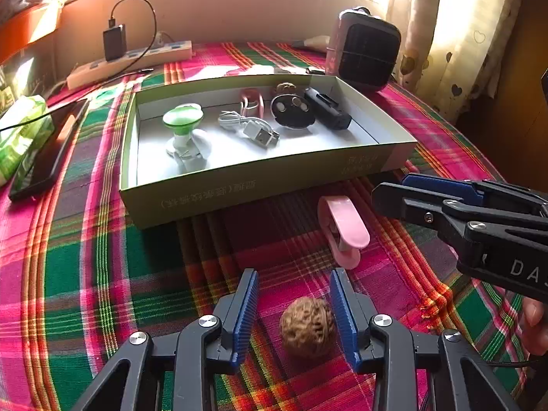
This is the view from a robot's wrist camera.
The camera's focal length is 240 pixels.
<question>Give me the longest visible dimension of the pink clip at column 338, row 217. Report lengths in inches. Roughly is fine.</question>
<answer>Roughly 2 inches.</answer>
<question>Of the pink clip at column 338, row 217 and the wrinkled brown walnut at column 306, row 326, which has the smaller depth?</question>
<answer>The wrinkled brown walnut.</answer>
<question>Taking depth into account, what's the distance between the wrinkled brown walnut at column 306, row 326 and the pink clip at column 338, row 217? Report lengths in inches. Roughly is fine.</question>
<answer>Roughly 3 inches.</answer>
